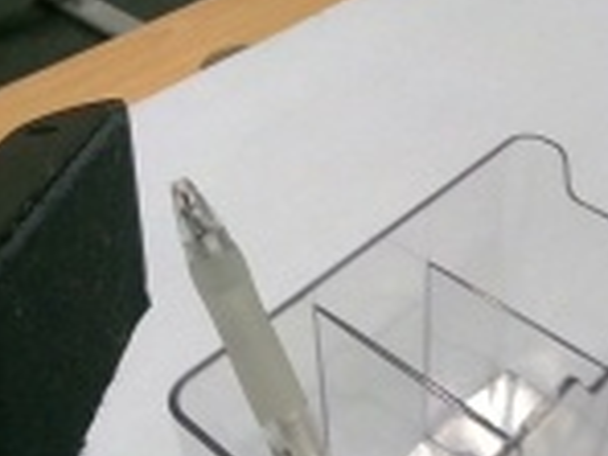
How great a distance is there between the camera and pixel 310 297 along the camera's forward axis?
20.9cm

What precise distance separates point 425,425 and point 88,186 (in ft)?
0.432

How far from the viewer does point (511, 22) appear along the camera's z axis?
50.4 cm

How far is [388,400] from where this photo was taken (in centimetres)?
20.8

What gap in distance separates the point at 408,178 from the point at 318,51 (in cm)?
12.4

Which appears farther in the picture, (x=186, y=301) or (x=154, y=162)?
(x=154, y=162)

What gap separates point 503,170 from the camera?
0.245 metres

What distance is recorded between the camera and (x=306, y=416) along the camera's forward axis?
19.7cm

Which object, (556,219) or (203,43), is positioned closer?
(556,219)

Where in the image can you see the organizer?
[445, 425]

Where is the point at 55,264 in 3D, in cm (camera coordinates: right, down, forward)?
(-2.3, 0.3, 8.8)

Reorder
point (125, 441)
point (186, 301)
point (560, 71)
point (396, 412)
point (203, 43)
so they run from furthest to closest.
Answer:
point (203, 43), point (560, 71), point (186, 301), point (125, 441), point (396, 412)

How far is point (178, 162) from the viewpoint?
424 mm

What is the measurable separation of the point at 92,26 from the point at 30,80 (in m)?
1.458

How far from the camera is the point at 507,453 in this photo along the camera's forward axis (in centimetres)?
16.9

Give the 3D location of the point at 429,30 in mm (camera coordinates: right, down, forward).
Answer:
(73, -113, 504)

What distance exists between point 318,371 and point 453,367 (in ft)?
0.180

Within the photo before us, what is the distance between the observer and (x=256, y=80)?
47.5cm
